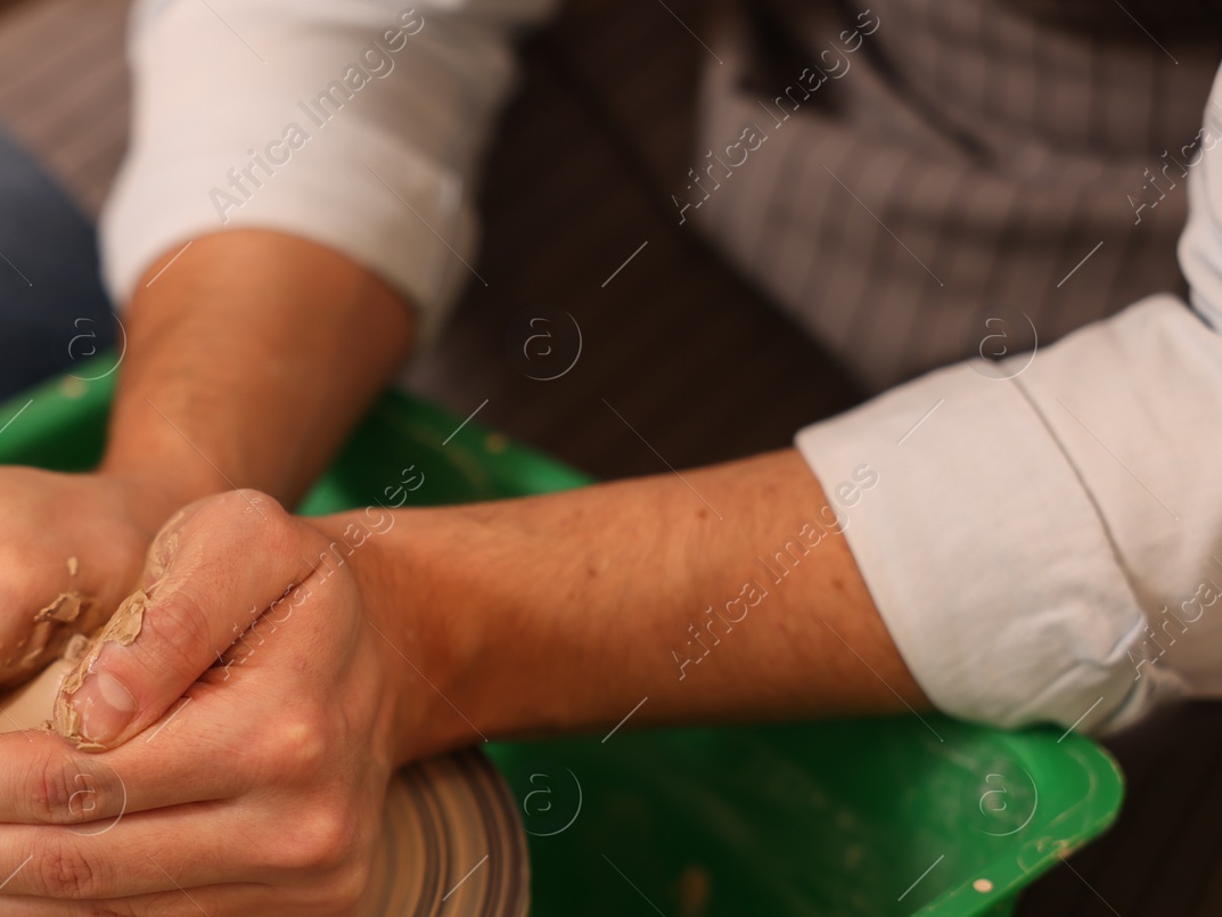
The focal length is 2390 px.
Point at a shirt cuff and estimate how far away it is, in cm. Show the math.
Position in the image: (986, 551)
Endpoints: (877, 399), (1107, 727)
Size in pixels = √((1107 - 877)² + (727 - 399)²) = 401 px
Actual size ≈ 13.0 cm
Depth = focal length · actual size / size in pixels = 2390 · 13.0 / 401 = 77.5 cm
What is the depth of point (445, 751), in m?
0.84
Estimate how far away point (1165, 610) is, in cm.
76.8
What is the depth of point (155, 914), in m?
0.74
